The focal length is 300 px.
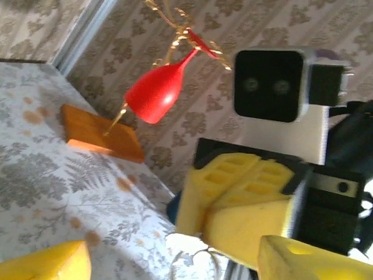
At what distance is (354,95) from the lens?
26.12 inches

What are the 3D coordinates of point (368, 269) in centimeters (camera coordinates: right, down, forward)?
(4.2, 3.0, 7.1)

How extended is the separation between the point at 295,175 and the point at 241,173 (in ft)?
0.083

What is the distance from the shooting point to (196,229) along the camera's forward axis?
119 millimetres

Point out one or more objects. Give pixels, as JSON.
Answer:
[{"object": "fine wire ring", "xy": [196, 275]}]

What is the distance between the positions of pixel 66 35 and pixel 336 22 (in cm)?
66.3

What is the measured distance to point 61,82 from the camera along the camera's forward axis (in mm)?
777

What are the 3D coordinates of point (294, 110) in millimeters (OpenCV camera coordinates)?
(62, -17, 175)

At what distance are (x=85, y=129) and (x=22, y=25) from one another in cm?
27.3

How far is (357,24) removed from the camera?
638 millimetres

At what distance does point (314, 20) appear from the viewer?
2.161 feet

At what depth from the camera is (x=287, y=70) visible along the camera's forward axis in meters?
0.169

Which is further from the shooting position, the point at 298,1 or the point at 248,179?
the point at 298,1

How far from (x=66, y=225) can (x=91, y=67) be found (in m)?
0.511

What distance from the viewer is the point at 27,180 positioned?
1.585 ft

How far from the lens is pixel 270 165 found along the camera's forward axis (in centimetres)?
15.8

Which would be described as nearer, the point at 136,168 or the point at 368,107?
the point at 368,107

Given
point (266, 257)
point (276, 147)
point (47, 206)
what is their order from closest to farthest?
point (266, 257) < point (276, 147) < point (47, 206)
